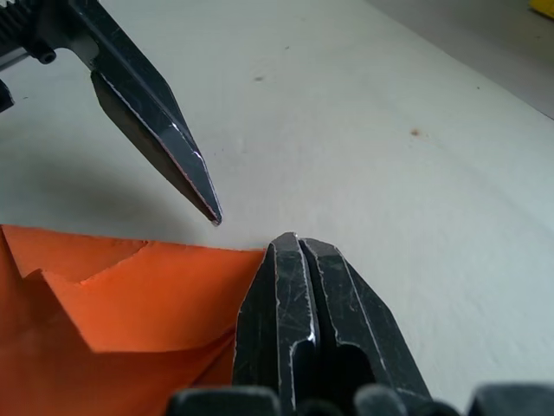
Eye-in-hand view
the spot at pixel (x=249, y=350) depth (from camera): 5.9 cm
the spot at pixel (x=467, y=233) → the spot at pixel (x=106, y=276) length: 11.3 cm
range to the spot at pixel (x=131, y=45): 10.2 cm
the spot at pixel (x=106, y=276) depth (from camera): 10.2 cm
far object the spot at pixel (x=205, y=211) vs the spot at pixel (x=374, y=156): the spot at pixel (x=374, y=156)
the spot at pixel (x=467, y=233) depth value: 10.8 cm
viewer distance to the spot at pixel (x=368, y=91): 15.0 cm
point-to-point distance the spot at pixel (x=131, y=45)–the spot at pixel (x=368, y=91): 9.7 cm
